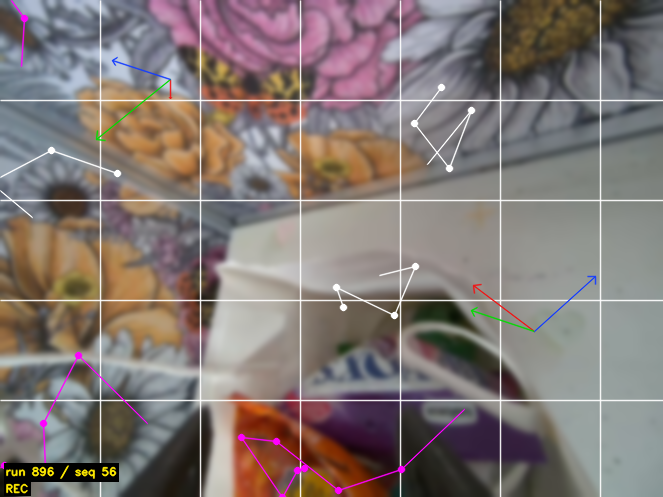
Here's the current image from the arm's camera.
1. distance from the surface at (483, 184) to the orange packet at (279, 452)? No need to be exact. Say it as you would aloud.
thirty-six centimetres
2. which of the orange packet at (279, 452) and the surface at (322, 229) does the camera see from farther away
the surface at (322, 229)
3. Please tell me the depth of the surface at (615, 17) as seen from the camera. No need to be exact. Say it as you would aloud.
twenty-five centimetres
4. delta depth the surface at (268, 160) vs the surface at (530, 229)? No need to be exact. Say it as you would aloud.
fifteen centimetres
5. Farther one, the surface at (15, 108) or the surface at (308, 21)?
the surface at (15, 108)
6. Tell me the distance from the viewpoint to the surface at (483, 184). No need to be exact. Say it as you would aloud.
thirty-seven centimetres
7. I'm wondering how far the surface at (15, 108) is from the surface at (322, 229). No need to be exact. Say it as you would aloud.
fifty-one centimetres
